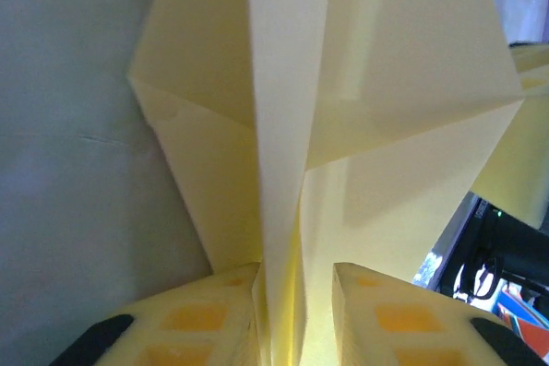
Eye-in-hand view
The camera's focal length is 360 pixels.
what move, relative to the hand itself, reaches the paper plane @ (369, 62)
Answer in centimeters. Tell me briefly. Roughly 1.7cm right, 4.7cm up and 2.0cm forward.
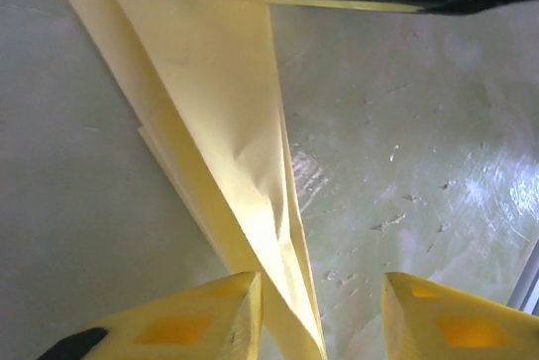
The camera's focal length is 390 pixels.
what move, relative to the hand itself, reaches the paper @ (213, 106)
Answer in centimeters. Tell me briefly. Roughly 3.0cm left, 3.0cm up and 2.9cm forward.
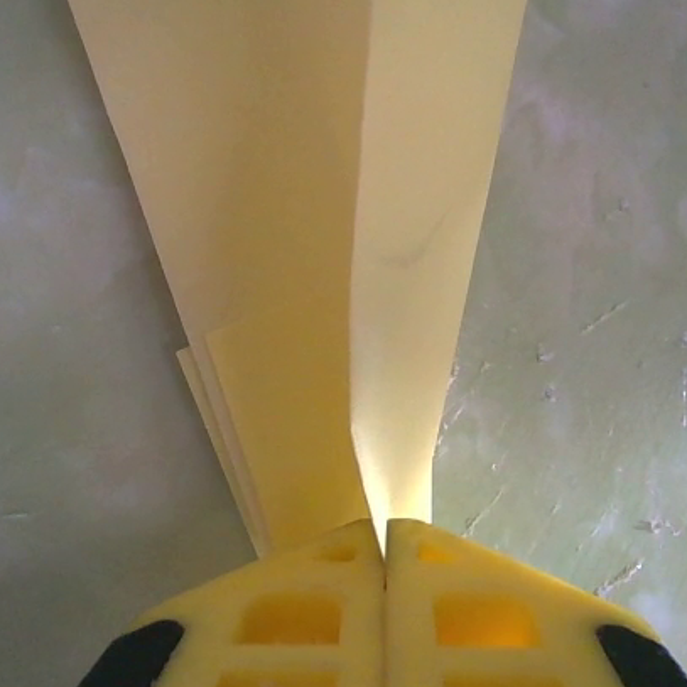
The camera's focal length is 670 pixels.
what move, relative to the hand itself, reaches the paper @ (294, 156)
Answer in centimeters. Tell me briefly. Roughly 1.4cm left, 4.3cm up and 3.0cm forward.
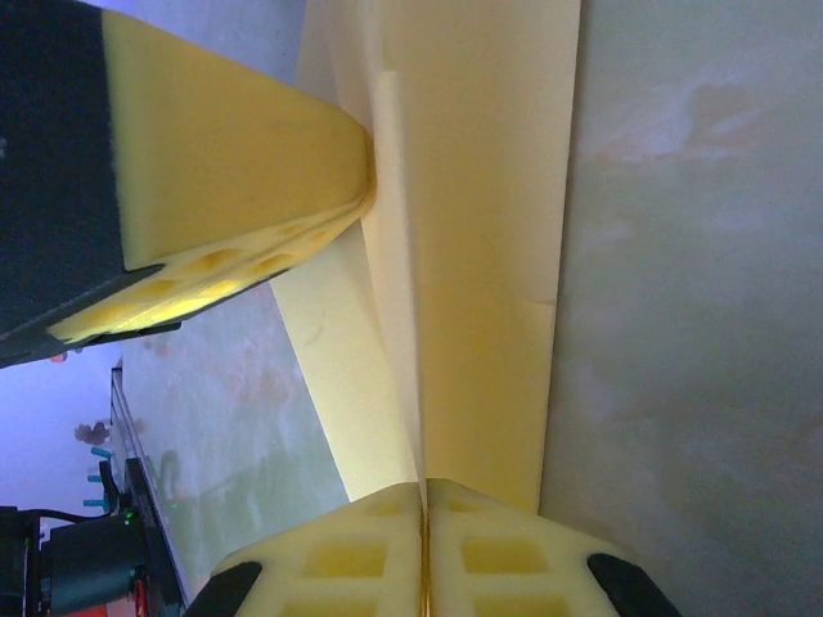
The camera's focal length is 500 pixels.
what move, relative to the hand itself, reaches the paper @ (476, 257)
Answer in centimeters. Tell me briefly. Roughly 0.9cm right, 4.4cm up and 1.4cm forward.
